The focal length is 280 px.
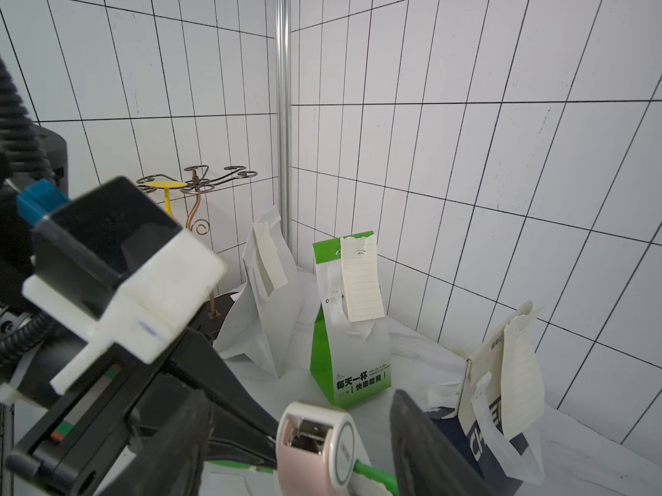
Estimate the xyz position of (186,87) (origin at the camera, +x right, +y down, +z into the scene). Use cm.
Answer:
(-32.5, -33.4, 58.4)

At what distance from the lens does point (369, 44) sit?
0.59 m

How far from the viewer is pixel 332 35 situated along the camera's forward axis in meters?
0.63

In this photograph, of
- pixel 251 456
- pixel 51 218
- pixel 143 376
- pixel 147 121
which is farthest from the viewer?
pixel 147 121

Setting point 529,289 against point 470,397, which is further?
point 529,289

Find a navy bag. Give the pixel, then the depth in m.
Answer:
(488, 429), 0.319 m

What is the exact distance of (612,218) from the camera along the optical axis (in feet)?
1.43

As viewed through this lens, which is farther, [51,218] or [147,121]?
[147,121]

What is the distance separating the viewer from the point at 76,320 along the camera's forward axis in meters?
0.08

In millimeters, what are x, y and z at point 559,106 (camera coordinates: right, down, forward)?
(321, -189, 437)

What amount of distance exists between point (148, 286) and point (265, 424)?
10.1cm

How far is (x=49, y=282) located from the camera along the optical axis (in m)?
0.08

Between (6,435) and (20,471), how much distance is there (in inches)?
21.66

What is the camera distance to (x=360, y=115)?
2.115ft

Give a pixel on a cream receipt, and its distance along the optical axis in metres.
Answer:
(360, 280), 0.471 metres

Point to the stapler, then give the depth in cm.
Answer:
[314, 447], 12.1 cm

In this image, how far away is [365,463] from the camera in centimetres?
13.6

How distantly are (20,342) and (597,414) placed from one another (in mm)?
733

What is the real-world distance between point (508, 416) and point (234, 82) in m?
0.78

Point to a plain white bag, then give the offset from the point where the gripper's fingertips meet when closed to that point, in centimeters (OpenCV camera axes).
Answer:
(257,317), offset (-12.7, 6.9, 40.6)

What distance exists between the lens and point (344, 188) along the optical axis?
2.407 feet
